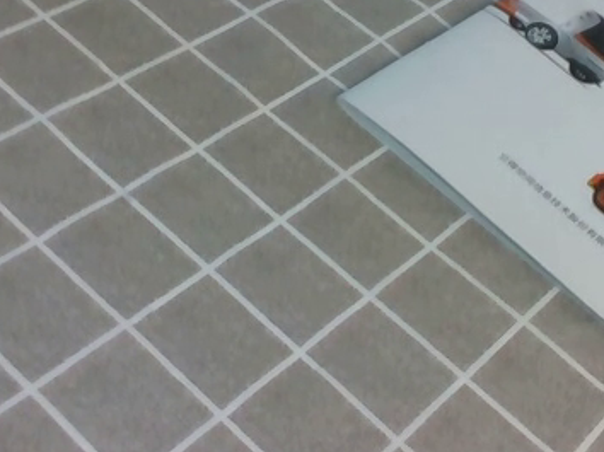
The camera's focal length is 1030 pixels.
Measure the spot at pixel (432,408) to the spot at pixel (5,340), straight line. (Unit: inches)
6.0 inches
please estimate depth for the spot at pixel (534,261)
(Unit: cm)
42.8 centimeters
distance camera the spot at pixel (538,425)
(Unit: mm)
381 millimeters
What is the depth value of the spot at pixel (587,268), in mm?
430 millimeters
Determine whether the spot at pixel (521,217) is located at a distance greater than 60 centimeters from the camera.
No
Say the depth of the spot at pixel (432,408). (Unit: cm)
37.7 centimeters
